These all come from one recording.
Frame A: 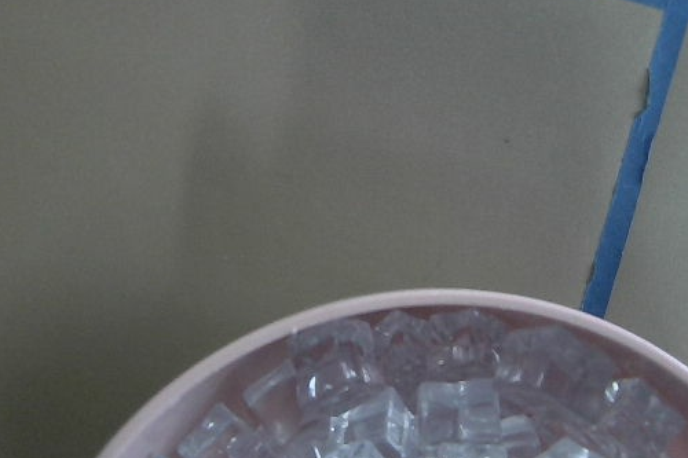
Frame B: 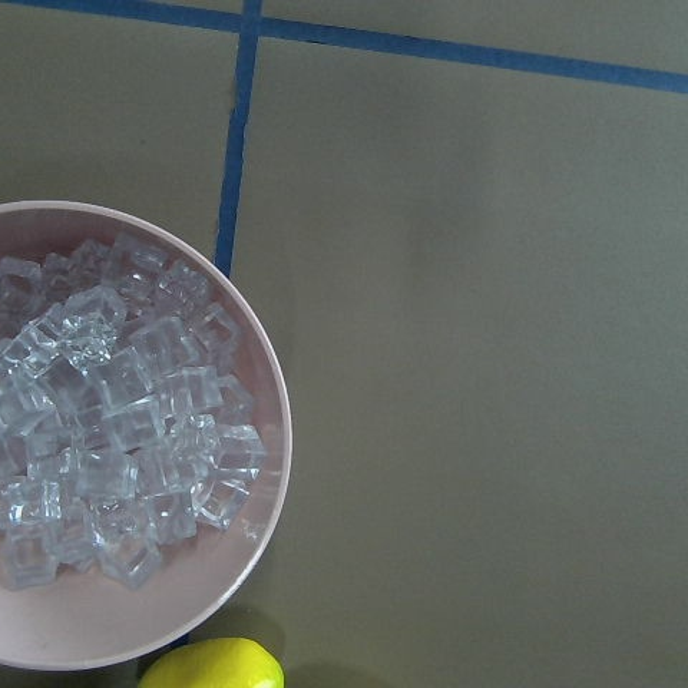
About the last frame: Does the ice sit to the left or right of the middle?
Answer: Left.
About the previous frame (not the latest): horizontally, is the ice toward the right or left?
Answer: Right.
